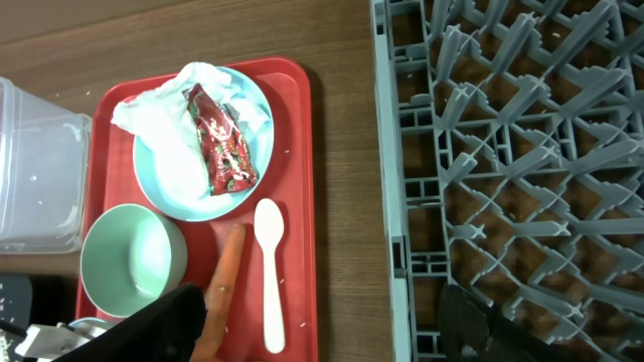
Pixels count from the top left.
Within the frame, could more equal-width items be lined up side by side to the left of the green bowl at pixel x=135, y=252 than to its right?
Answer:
no
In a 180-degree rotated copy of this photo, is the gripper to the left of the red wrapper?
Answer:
yes
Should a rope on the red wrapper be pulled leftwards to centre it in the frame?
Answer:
no
